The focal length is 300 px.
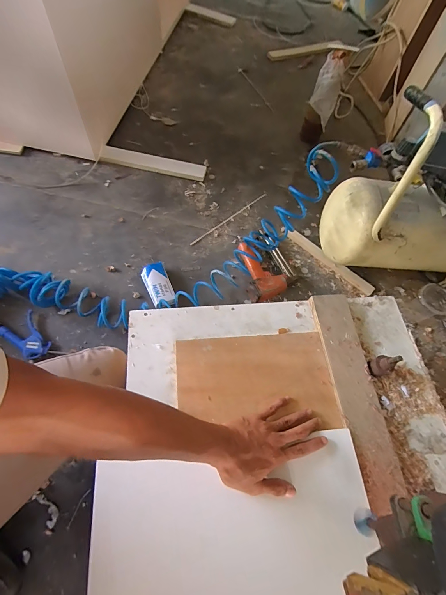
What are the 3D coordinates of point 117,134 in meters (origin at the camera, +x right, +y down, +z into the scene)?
(-0.396, -0.612, 1.116)

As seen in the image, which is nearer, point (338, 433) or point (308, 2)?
point (338, 433)

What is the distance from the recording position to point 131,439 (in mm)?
301

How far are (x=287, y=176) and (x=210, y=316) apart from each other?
74.7cm

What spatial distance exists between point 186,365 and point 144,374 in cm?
7.5

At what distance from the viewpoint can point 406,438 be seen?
1.682 feet

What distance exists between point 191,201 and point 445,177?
70.4cm

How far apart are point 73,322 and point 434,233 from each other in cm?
95.0

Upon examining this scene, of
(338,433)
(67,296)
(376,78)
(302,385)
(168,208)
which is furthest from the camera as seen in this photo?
(376,78)

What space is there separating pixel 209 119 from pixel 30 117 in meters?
0.645

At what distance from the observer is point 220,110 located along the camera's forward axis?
123.1 cm

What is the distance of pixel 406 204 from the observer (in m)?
0.721

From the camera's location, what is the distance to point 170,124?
1.172 meters

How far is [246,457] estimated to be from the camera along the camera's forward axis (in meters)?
0.424

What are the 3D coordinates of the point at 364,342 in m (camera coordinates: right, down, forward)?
(0.283, 0.090, 0.593)

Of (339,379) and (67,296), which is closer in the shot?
(339,379)

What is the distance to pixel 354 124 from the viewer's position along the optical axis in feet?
4.032

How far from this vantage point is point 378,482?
0.463m

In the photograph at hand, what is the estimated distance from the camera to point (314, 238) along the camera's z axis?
983 millimetres

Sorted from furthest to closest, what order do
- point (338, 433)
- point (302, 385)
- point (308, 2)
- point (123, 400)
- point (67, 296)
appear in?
1. point (308, 2)
2. point (67, 296)
3. point (302, 385)
4. point (338, 433)
5. point (123, 400)

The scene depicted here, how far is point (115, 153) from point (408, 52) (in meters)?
1.153

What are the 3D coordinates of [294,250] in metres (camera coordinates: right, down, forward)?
(0.228, -0.149, 0.948)

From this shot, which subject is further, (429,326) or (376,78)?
(376,78)
